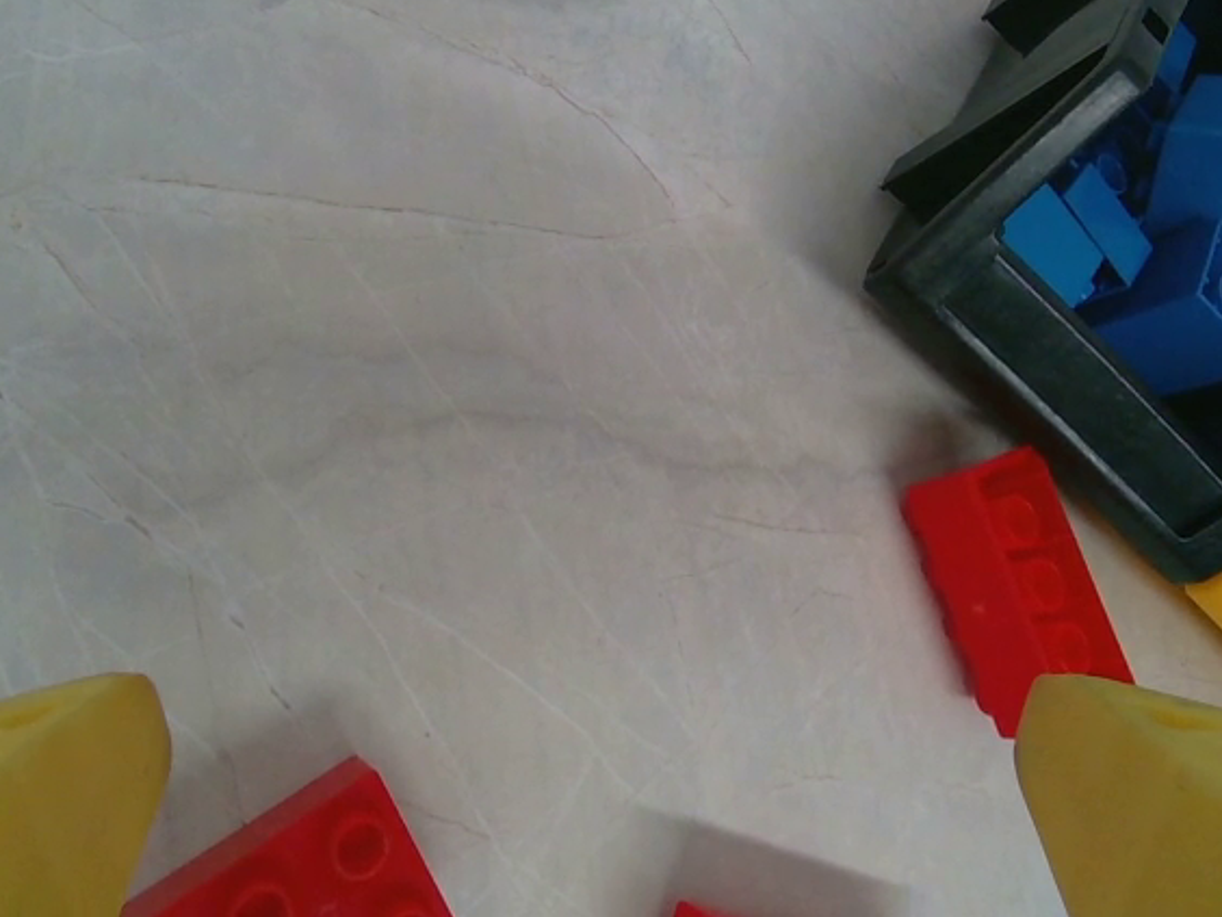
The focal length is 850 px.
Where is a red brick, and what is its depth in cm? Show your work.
Location: (1015, 582)
Opposite edges: (942, 620), (1085, 561)
Apparent size = sqrt((1085 - 942)^2 + (620 - 561)^2) = 155 px
Physical size ≈ 3.7 cm
Depth = focal length * physical size / apparent size = 850 * 3.7 / 155 = 20.3 cm
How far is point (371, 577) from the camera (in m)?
0.16
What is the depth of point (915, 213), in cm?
23.1
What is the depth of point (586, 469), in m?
0.19
